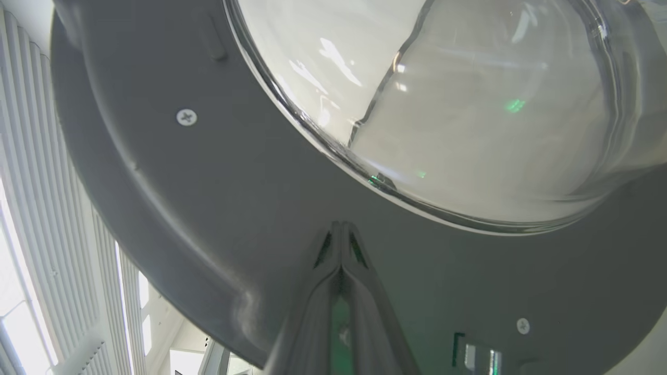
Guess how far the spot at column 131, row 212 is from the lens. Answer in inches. 3.3 in.
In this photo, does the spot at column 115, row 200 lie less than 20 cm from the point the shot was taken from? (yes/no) yes
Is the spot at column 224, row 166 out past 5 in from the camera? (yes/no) no
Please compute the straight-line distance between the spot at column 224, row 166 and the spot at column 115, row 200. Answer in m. Around 0.036 m, point to point.
